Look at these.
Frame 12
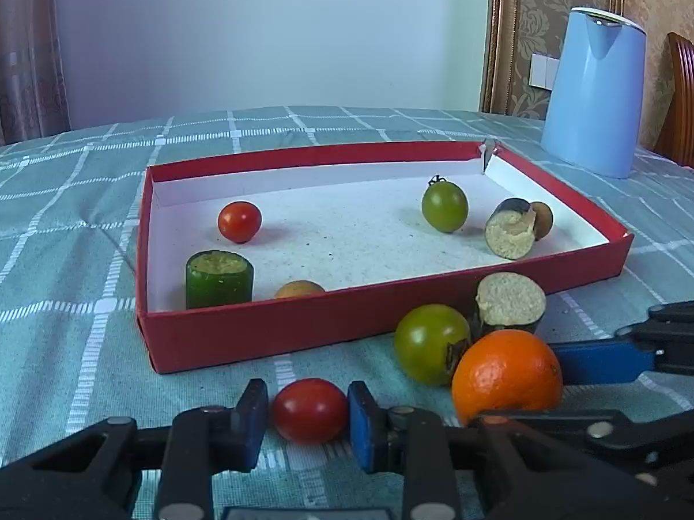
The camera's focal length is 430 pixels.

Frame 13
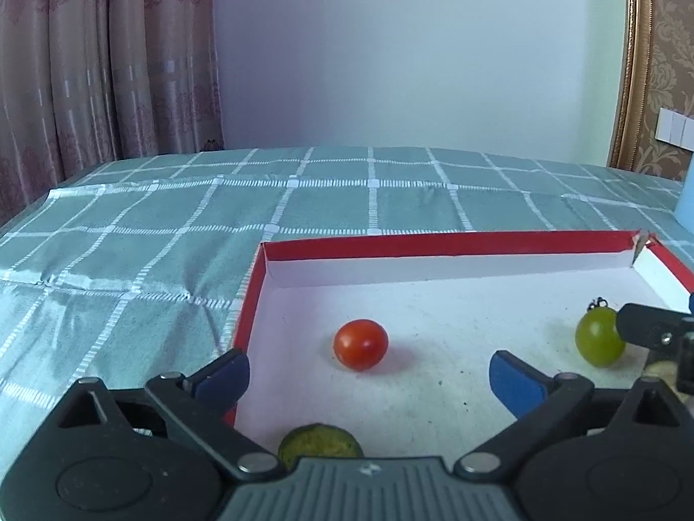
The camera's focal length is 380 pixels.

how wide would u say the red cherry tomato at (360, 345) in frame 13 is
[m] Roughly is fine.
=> Approximately 0.03 m.
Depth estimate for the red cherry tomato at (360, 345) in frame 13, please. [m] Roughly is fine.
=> Approximately 0.18 m.
